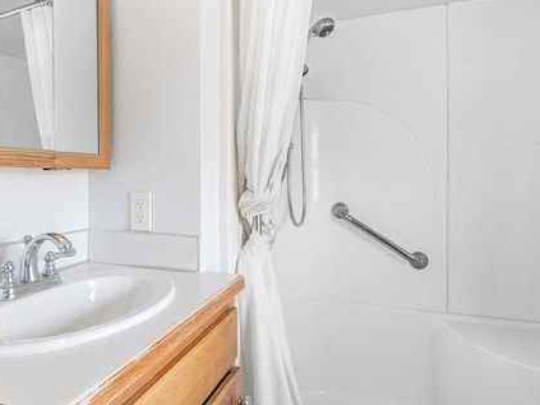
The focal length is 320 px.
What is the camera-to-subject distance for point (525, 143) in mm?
1447

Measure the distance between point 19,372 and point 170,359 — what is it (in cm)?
24

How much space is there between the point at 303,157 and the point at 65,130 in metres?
1.06

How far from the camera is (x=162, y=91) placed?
3.33 feet

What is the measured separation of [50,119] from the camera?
87 centimetres

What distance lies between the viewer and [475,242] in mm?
1510

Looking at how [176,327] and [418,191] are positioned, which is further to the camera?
[418,191]

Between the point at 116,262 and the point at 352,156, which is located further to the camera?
the point at 352,156

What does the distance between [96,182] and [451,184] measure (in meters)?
1.50

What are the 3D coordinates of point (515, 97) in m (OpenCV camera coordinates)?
(1.07, -0.46, 1.44)

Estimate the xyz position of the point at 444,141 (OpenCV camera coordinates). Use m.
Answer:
(0.80, -0.29, 1.52)

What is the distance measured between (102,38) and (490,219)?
170cm

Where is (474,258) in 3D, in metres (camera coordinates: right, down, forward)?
(0.92, 0.25, 1.51)

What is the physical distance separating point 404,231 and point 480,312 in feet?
1.54

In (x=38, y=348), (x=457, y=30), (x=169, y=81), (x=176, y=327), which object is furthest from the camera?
(x=457, y=30)

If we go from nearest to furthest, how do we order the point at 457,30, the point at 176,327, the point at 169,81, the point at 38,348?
the point at 38,348 < the point at 176,327 < the point at 169,81 < the point at 457,30

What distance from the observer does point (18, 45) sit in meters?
0.80

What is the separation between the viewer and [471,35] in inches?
57.4

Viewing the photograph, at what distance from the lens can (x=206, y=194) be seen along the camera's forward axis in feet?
3.39

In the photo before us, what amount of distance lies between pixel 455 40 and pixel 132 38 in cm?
138

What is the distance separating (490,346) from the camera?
135 cm

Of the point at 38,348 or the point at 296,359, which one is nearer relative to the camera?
the point at 38,348

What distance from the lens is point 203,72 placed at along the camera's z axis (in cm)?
99
